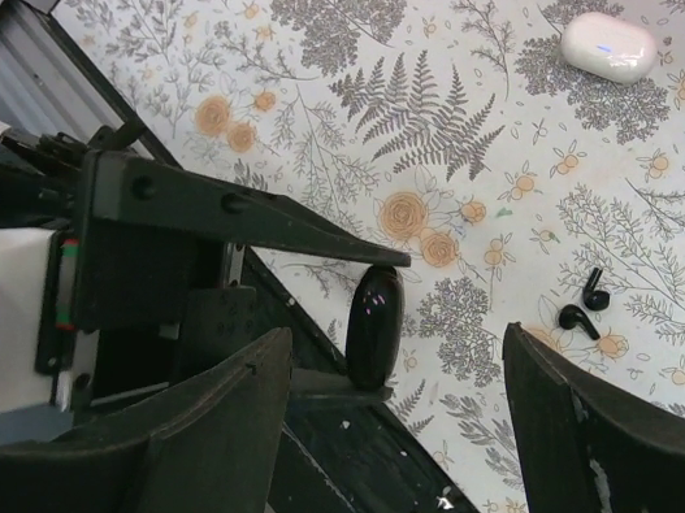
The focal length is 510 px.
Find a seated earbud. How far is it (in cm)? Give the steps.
Location: (571, 316)
Opposite edges: (559, 313), (594, 326)
Span in pixels = √((594 − 559)² + (326 − 313)²) = 37 px
Physical span ≈ 2.6 cm
Depth = focal length × physical span / span in pixels = 510 × 2.6 / 37 = 35.8 cm
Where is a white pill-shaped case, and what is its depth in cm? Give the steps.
Location: (602, 46)
Opposite edges: (565, 31), (652, 64)
Span in pixels = √((652 − 565)² + (64 − 31)²) = 93 px
Physical span ≈ 6.5 cm
Depth = focal length × physical span / span in pixels = 510 × 6.5 / 93 = 35.6 cm
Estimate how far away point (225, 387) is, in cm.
9.6
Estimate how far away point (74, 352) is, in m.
0.17
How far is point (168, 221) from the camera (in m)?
0.17
